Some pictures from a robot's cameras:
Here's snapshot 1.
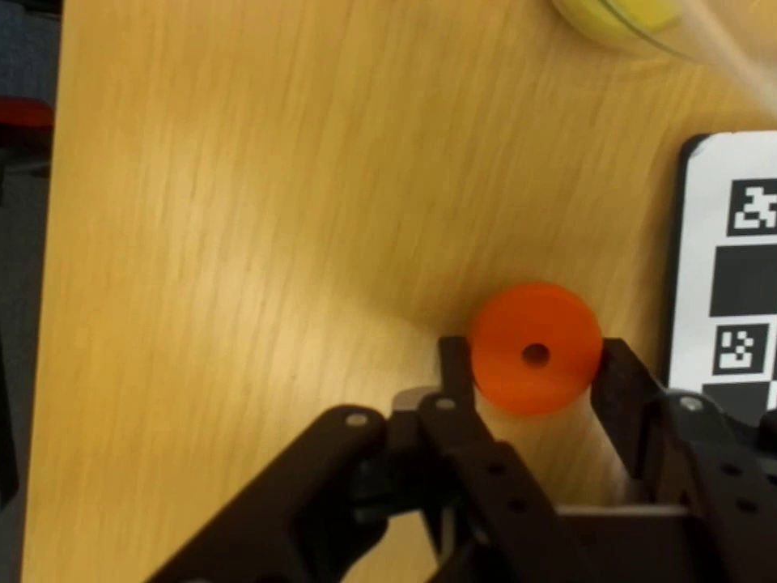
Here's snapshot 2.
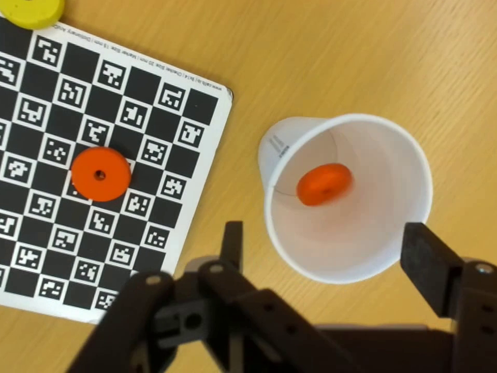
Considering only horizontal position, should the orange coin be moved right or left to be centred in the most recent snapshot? left
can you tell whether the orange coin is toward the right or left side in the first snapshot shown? right
